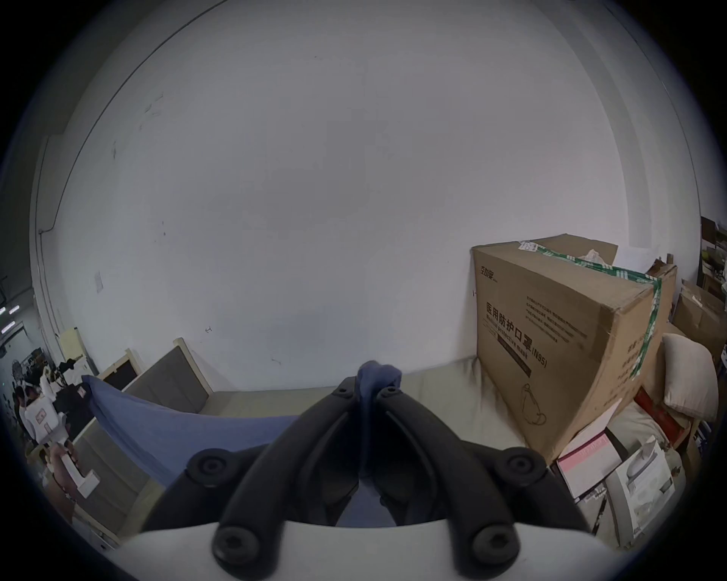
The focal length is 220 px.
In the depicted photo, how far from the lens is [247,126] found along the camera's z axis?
615 millimetres

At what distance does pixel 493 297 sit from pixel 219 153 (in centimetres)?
121.7

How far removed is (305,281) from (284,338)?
0.288m

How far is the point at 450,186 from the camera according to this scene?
0.683 meters

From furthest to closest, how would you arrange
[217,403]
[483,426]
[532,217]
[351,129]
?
[217,403], [532,217], [351,129], [483,426]

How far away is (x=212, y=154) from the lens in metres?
0.648

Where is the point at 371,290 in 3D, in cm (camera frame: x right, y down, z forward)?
(3.0, -0.2, 81.5)

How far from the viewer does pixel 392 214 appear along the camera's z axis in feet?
2.383

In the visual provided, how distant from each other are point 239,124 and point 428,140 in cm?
75.8

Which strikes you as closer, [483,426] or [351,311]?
[483,426]

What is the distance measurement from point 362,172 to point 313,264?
15.16 inches

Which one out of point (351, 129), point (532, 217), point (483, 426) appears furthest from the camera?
point (532, 217)

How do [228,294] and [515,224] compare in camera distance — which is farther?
[228,294]

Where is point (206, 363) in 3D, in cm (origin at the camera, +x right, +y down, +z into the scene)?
(-89.0, 41.5, 96.5)

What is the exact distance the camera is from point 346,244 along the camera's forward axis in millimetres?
765

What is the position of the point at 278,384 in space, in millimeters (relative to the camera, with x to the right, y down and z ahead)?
(-432, 475, 972)

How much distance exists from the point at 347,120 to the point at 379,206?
0.355 m

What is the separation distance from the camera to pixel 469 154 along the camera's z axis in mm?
636

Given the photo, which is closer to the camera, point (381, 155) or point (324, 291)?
point (381, 155)

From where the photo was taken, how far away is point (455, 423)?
58.7cm

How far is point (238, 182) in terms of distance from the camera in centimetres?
69.4

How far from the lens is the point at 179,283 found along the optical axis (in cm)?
82.7

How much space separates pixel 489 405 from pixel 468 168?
86.7 cm
